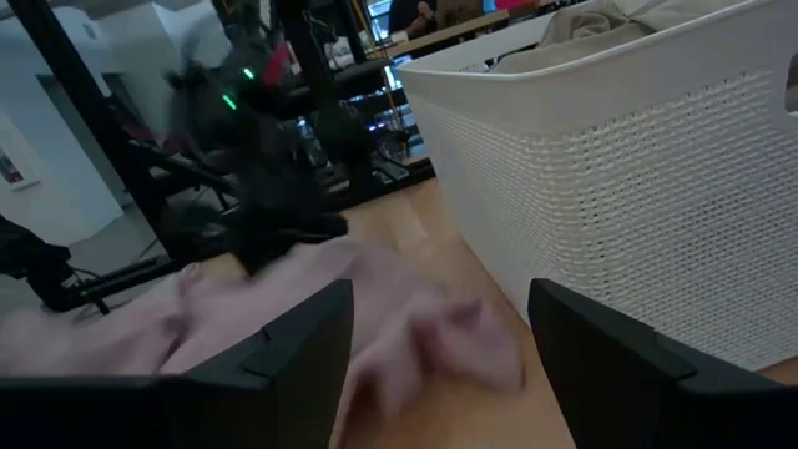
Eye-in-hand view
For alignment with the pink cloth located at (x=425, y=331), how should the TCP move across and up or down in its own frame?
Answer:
0.8 centimetres to the right, then 13.1 centimetres down
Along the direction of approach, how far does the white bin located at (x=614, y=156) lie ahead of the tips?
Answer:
7.1 centimetres
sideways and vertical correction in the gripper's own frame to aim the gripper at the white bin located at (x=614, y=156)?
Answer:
7.8 centimetres to the right, then 2.4 centimetres up
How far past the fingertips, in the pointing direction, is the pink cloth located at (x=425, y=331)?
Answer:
16.9 centimetres
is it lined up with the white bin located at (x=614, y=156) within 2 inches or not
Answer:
no
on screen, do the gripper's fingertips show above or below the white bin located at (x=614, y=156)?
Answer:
below
